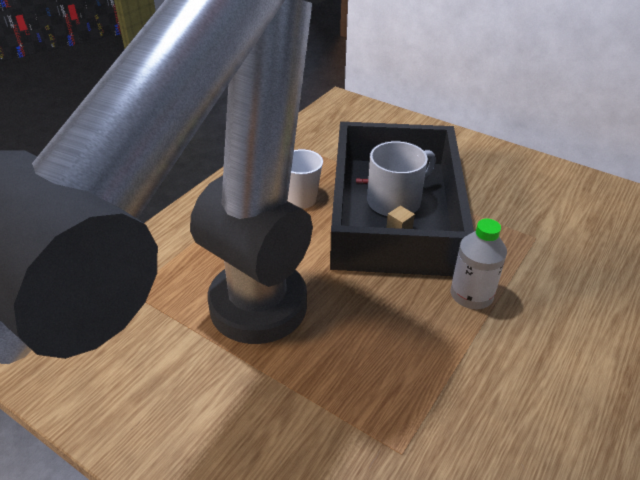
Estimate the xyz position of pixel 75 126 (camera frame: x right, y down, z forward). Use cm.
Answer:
(-16.5, -7.7, 40.5)

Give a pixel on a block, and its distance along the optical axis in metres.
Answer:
(400, 218), 0.926 metres

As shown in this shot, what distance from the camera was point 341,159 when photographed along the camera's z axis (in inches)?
38.22

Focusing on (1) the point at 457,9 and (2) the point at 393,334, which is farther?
(1) the point at 457,9

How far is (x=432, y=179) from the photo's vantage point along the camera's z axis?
105.4 centimetres

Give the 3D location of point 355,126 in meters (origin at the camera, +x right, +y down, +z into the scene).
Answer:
(0.062, -0.199, 1.051)

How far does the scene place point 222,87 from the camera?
1.574ft

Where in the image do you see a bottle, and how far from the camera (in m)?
[479, 266], 0.778 m

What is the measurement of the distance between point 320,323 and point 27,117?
2261 mm

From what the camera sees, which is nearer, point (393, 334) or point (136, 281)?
point (136, 281)

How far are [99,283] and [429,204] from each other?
70.6 cm

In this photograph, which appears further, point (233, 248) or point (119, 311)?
point (233, 248)

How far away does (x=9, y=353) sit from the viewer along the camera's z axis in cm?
39.5

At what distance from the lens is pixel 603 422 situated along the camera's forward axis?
700 mm

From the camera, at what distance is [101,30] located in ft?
10.409

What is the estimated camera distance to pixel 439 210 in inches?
38.94

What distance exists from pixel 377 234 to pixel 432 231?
0.254ft

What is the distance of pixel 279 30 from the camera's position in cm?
57.3

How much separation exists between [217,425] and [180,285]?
23.8 centimetres
